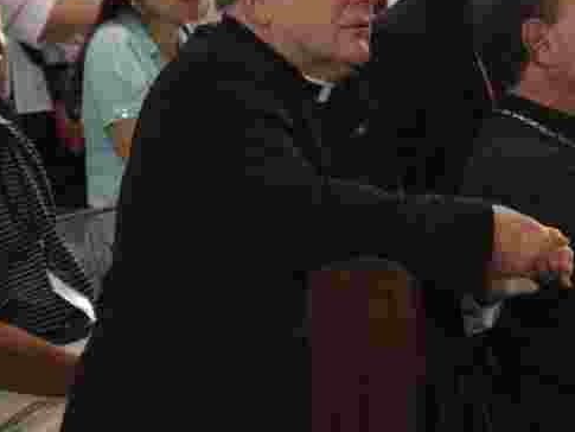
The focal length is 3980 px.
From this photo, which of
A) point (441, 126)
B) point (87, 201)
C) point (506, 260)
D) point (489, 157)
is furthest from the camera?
point (87, 201)

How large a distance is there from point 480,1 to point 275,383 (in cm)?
175

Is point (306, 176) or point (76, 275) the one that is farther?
point (76, 275)

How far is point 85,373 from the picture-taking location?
224 inches

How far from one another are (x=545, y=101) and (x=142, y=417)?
1287 millimetres

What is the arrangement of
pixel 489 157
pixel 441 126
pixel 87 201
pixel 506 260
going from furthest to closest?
pixel 87 201 > pixel 441 126 > pixel 489 157 > pixel 506 260

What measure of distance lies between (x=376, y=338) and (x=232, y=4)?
2.44 feet

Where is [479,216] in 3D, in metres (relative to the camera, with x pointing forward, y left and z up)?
(5.34, -0.26, 0.00)

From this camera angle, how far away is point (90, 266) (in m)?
7.71

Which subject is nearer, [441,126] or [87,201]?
[441,126]

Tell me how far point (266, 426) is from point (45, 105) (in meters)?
4.12

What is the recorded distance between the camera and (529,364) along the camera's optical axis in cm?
621

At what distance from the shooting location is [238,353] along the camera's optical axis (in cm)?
555

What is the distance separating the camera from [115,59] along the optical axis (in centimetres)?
867

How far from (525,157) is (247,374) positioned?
0.89m

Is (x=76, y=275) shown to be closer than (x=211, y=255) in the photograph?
No

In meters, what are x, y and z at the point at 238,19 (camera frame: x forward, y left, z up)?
(5.86, 0.07, 0.29)

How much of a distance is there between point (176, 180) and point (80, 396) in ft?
1.18

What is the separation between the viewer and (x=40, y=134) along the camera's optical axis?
31.3 feet

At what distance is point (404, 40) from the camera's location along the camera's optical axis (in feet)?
25.3

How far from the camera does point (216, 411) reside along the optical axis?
557cm

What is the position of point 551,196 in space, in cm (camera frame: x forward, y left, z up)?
(621, -41, 3)

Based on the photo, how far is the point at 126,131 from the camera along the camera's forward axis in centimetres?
864
